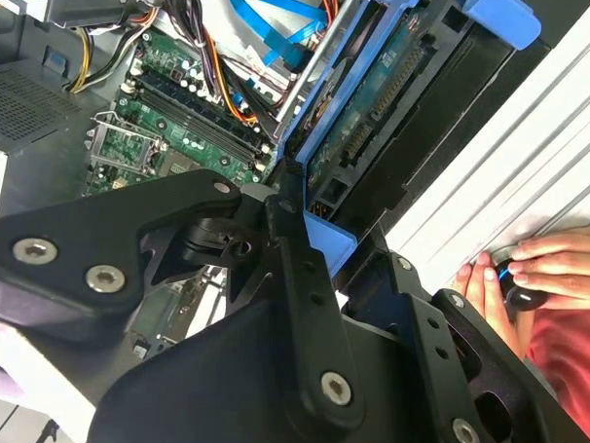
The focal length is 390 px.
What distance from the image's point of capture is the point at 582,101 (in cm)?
37.2

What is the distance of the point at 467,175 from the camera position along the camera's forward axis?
423 mm

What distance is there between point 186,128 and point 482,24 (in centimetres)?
34.8

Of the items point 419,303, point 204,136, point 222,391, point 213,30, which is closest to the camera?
point 222,391

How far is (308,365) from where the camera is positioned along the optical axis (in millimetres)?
63

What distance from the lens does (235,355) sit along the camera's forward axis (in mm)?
69

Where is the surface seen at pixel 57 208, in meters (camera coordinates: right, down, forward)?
(-0.045, -0.002, 0.074)

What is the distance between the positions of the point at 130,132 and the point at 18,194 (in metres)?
0.120

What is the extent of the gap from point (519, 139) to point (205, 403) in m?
0.434

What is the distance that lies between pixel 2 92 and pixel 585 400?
0.853m

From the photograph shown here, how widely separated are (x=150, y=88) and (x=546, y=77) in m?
0.382

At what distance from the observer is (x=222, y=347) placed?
0.069 meters

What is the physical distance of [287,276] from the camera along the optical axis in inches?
3.21

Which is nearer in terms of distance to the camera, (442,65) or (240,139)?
(442,65)

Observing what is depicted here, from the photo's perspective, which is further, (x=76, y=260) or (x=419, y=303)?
(x=419, y=303)

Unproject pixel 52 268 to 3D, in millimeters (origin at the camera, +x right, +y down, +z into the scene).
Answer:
(-40, 8, 63)

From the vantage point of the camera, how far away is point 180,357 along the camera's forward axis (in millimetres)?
64

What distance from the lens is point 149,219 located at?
8.3cm

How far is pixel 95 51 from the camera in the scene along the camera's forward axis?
0.381m

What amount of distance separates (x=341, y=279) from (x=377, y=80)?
0.215ft

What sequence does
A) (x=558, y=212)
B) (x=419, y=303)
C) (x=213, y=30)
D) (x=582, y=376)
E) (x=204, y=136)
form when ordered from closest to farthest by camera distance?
(x=419, y=303)
(x=213, y=30)
(x=204, y=136)
(x=558, y=212)
(x=582, y=376)

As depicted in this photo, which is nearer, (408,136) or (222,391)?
(222,391)

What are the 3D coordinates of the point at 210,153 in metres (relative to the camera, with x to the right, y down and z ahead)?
(-0.091, -0.074, 0.418)
